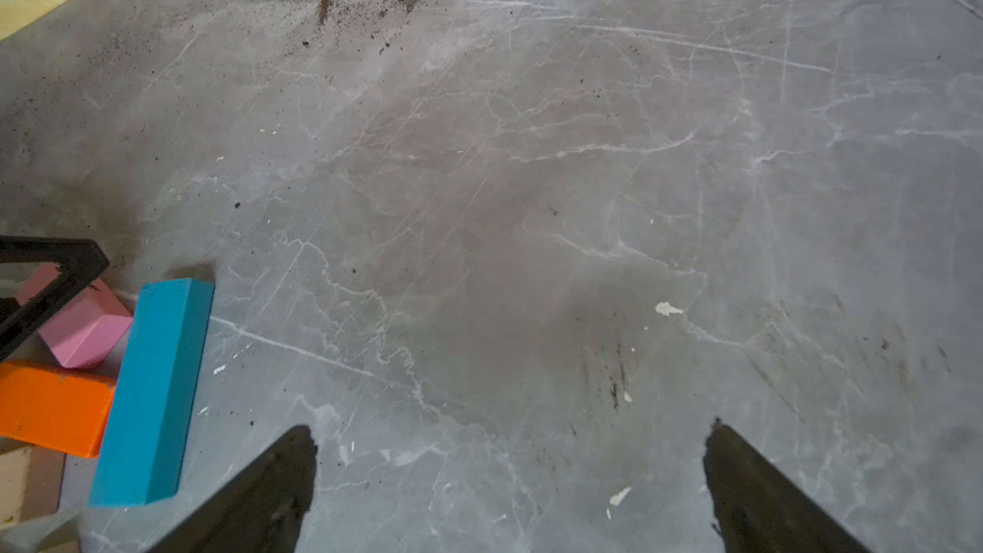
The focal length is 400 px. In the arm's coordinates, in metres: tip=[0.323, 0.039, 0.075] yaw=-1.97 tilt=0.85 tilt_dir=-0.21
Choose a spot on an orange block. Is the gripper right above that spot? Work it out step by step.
Orange block: pixel (35, 407)
Going straight down, the gripper lands at: (541, 424)
Error right in the image ≈ -0.244 m
Error up in the image ≈ 0.001 m
Image right, in the arm's axes = (cos(yaw), sin(yaw)) = (cos(-1.97), sin(-1.97)) = (-0.389, -0.921)
Image up, in the arm's axes = (-sin(yaw), cos(yaw)) = (0.921, -0.389)
Move = error right × image right + error up × image up = -0.244 × (-0.389, -0.921) + 0.001 × (0.921, -0.389) = (0.096, 0.224) m
New position = tip + move = (0.323, 0.039) + (0.096, 0.224) = (0.419, 0.263) m
Length of the move = √(0.096² + 0.224²) = 0.244 m
Lined up (within 0.02 m)? 0.244 ≥ 0.02, so no
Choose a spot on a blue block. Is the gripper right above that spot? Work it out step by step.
Blue block: pixel (155, 392)
Going straight down, the gripper lands at: (541, 424)
Error right in the image ≈ -0.174 m
Error up in the image ≈ 0.008 m
Image right, in the arm's axes = (cos(yaw), sin(yaw)) = (cos(-1.97), sin(-1.97)) = (-0.389, -0.921)
Image up, in the arm's axes = (-sin(yaw), cos(yaw)) = (0.921, -0.389)
Move = error right × image right + error up × image up = -0.174 × (-0.389, -0.921) + 0.008 × (0.921, -0.389) = (0.075, 0.157) m
New position = tip + move = (0.323, 0.039) + (0.075, 0.157) = (0.398, 0.196) m
Length of the move = √(0.075² + 0.157²) = 0.174 m
Lined up (within 0.02 m)? 0.174 ≥ 0.02, so no
